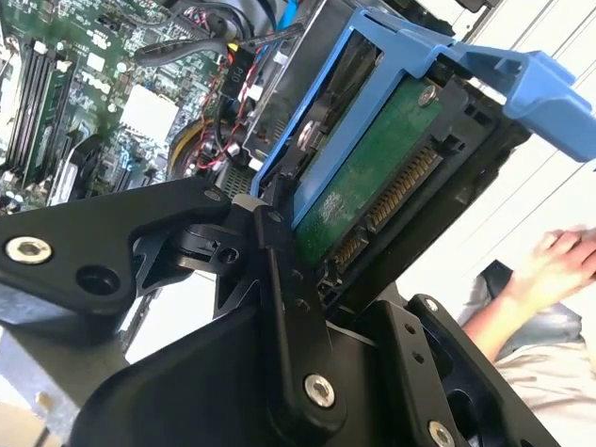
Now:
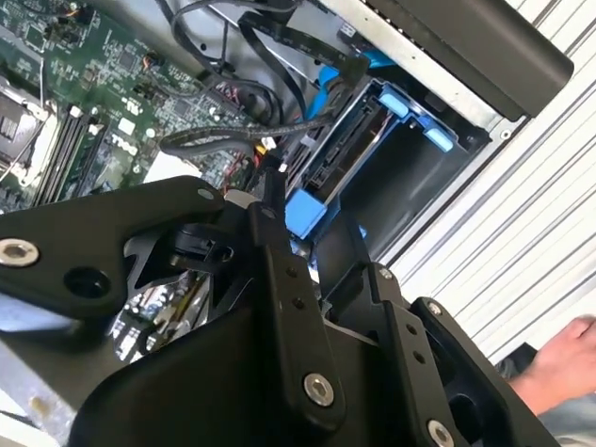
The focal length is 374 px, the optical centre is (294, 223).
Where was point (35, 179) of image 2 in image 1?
[7, 125]
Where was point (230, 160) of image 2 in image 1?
[205, 92]
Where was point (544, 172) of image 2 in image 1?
hidden
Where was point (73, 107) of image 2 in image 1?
[37, 43]
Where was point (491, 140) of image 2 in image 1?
[454, 34]
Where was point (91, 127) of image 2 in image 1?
[59, 63]
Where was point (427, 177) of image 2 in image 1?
hidden
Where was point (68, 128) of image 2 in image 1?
[34, 66]
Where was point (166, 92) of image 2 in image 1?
[132, 22]
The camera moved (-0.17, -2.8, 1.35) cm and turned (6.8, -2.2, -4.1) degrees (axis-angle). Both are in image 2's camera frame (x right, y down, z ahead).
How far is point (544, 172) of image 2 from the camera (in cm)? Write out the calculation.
Same point in image 1: hidden, so can't triangulate
Depth ≈ 35.4 cm
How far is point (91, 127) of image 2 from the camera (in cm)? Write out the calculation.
Same point in image 1: (59, 63)
Lens distortion: small
With the camera's turn undone = (59, 63) rotated by (-6.8, 2.2, 4.1) degrees = (98, 101)
Disparity in y = 101 - 127 = -26 px
Pixels from centre = 101 - 223 = -122 px
Depth = (focal length · move down - pixels from centre · move ahead) / disparity = (374 · (-2.8) - (-122) · 1.35) / (-26) = (-1047.2 - (-164.7)) / (-26) = -882.5 / (-26) = 33.9 cm
